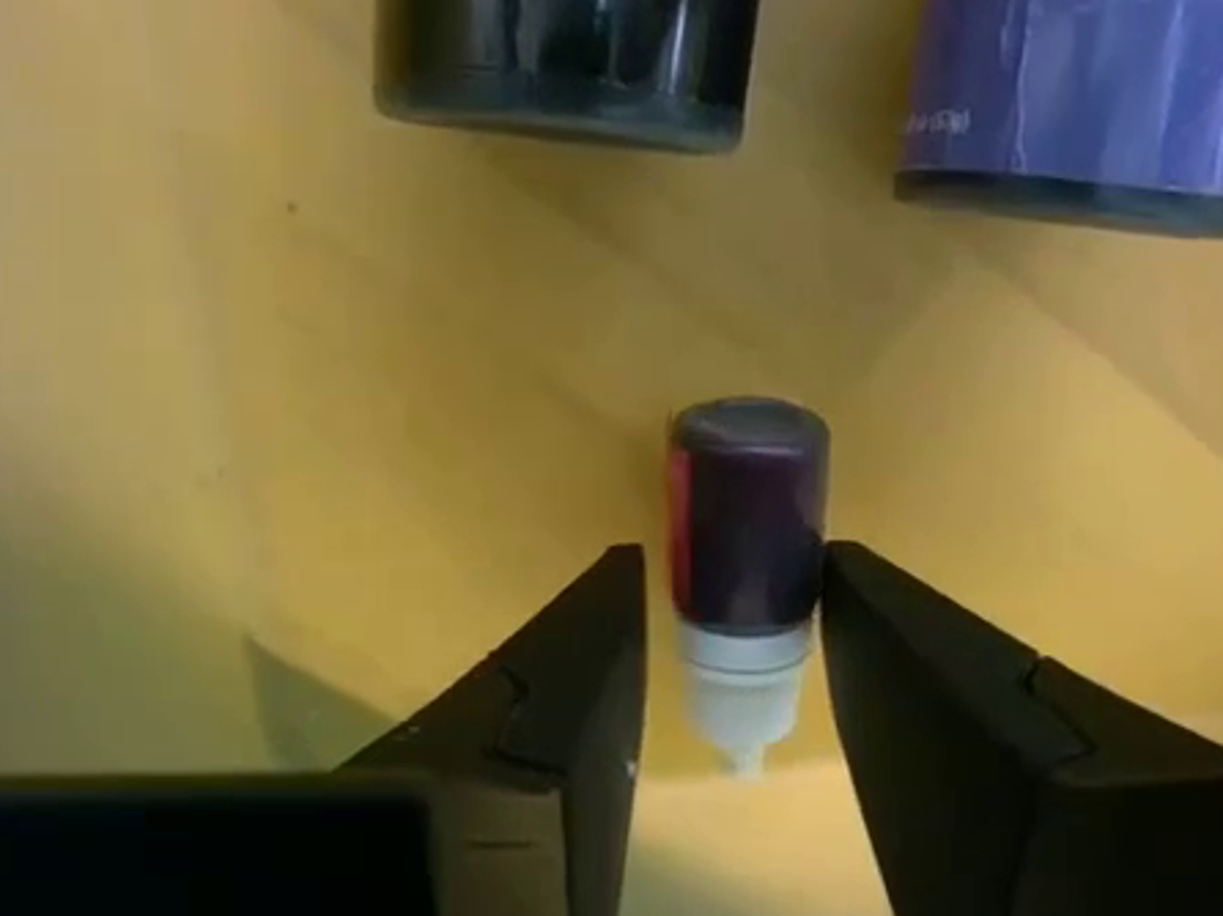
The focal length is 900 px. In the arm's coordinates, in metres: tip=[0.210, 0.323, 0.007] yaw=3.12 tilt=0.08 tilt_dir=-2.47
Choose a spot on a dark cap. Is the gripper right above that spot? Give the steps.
Dark cap: pixel (747, 514)
Where the gripper would land: (756, 601)
Gap right in the image ≈ -0.002 m
Gap up in the image ≈ 0.014 m
Image right, in the arm's axes = (cos(yaw), sin(yaw)) = (cos(3.12), sin(3.12)) = (-1.000, 0.022)
Image up, in the arm's axes = (-sin(yaw), cos(yaw)) = (-0.022, -1.000)
Move = gap right * image right + gap up * image up = -0.002 * (-1.000, 0.022) + 0.014 * (-0.022, -1.000) = (0.002, -0.014) m
Target = tip + move = (0.210, 0.323) + (0.002, -0.014) = (0.212, 0.309) m
Distance to move = sqrt(0.002^2 + (-0.014)^2) = 0.014 m
Lined up (within 0.02 m)? 0.014 < 0.02, so yes
